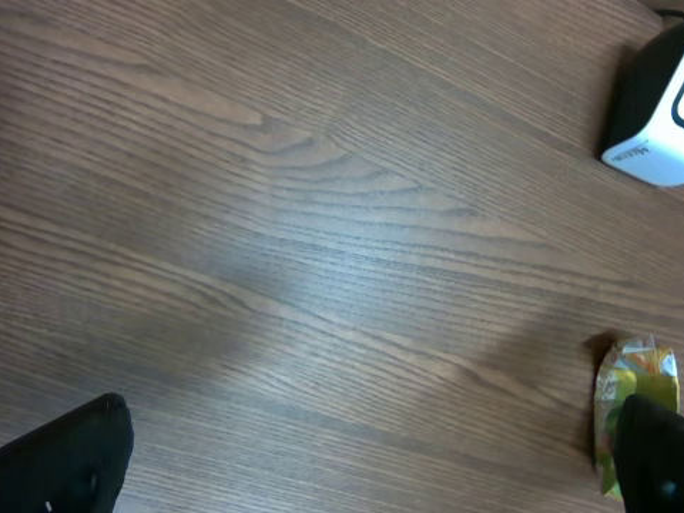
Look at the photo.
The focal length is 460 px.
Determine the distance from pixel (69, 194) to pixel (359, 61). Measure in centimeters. Around 22.7 cm, point to point.
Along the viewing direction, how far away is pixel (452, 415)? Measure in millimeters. Pixel (452, 415) sits about 372 mm away.
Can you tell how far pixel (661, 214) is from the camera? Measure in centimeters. Pixel (661, 214) sits about 43.0 cm away.
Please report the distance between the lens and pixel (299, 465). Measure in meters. That's 0.343 m.
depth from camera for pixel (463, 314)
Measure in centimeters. The depth is 37.7 cm.
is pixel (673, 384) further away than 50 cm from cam No.
